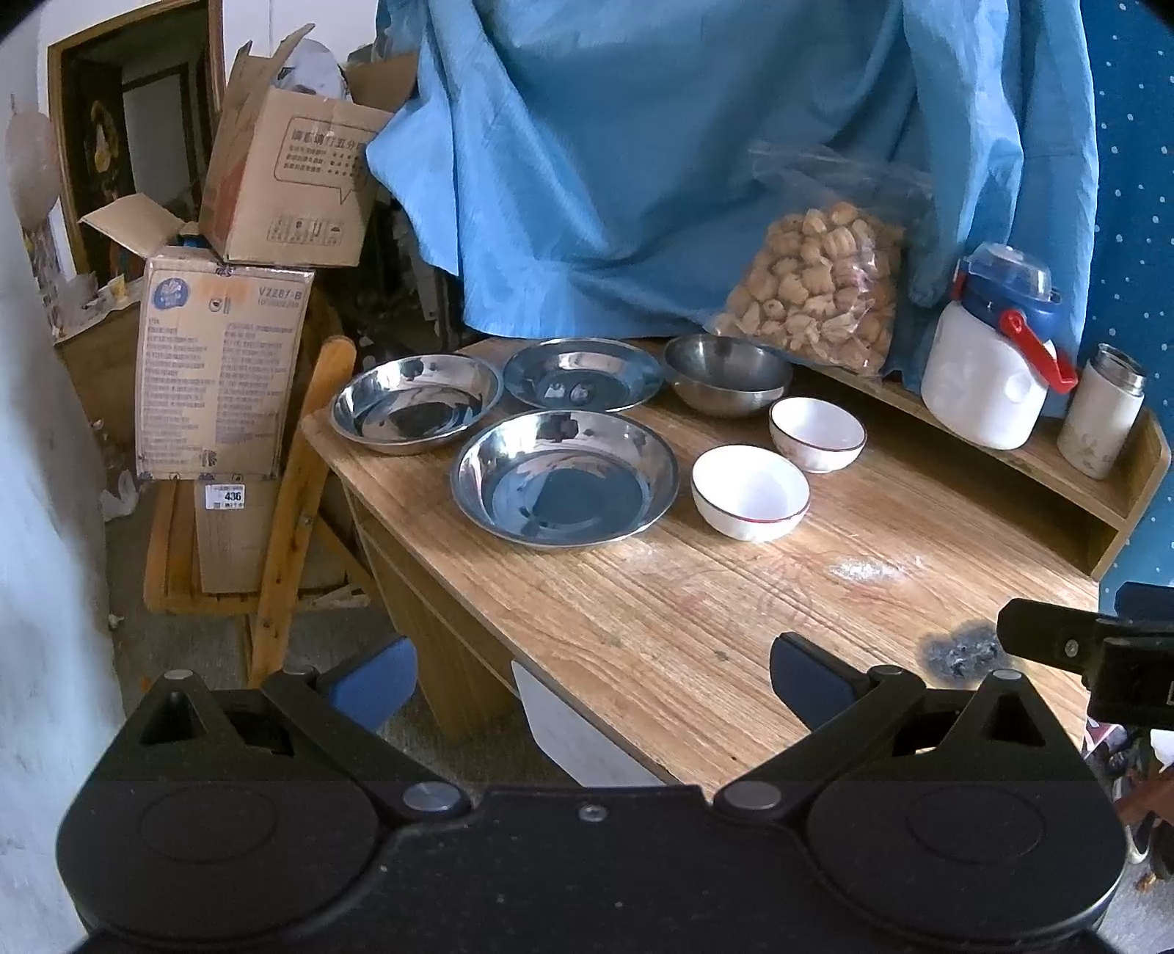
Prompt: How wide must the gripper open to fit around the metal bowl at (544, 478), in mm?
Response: 164 mm

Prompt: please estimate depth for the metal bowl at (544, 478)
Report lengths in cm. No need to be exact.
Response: 42 cm

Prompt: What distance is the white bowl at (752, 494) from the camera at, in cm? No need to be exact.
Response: 40 cm

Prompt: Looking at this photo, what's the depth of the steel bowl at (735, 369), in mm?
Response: 515 mm

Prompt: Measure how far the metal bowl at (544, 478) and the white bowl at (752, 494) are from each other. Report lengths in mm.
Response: 159 mm

